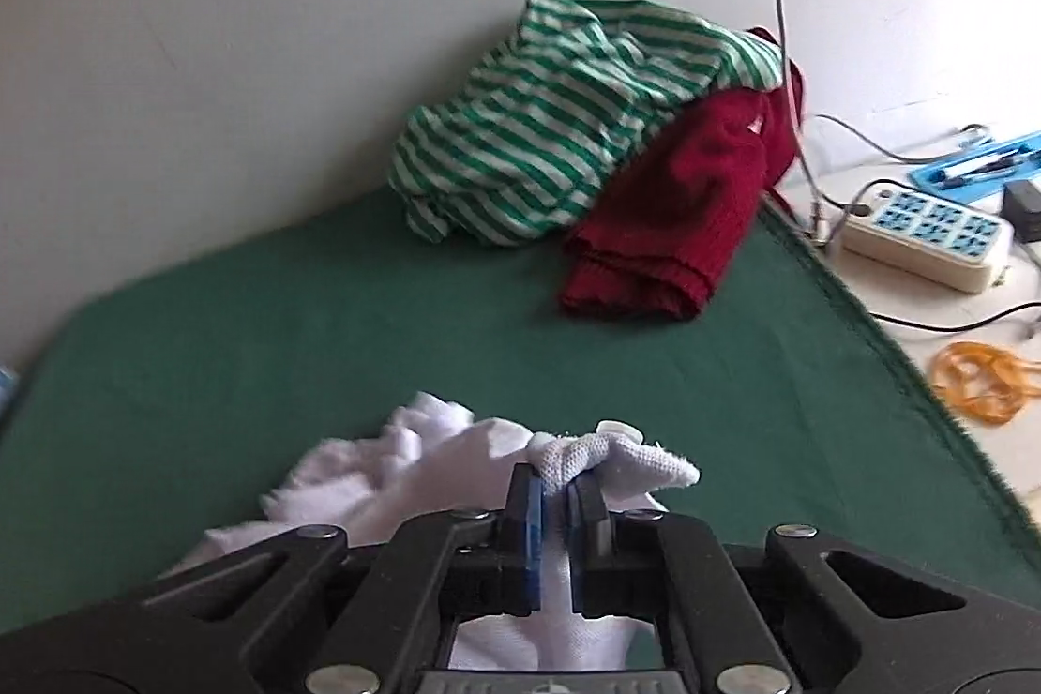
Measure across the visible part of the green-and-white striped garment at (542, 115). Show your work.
True span ~ 30.1 cm
Opposite edges: (407, 206), (692, 15)
Span in the image = sqrt((692 - 407)**2 + (206 - 15)**2) = 343 px
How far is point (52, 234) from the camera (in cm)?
68.6
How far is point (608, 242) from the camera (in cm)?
50.3
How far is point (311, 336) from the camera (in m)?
0.545
